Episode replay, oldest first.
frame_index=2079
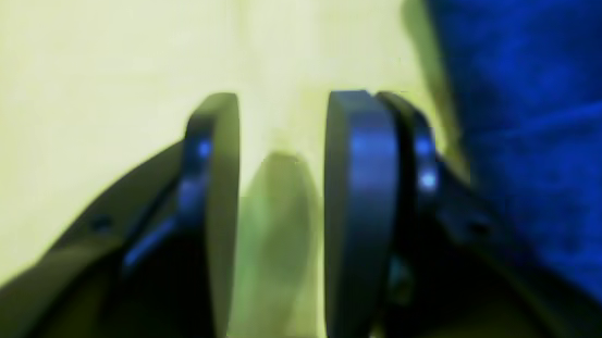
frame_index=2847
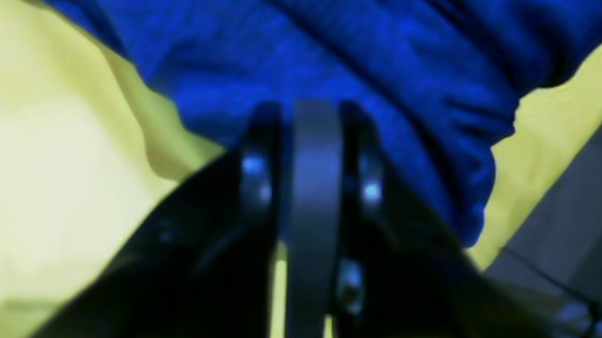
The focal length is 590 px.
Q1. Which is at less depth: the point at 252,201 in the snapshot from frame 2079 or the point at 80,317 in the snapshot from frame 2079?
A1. The point at 80,317 in the snapshot from frame 2079

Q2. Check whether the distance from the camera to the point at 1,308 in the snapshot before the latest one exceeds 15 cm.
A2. No

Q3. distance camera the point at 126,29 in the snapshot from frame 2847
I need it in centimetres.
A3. 14.2 cm

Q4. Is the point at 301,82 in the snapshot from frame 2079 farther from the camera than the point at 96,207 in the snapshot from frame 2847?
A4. No

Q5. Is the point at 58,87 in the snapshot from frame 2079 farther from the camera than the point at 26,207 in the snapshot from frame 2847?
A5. No

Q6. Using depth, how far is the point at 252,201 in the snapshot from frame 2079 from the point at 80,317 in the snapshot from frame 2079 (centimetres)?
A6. 7.1 cm

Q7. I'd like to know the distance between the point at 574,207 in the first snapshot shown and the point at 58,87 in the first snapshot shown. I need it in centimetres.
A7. 11.9 cm

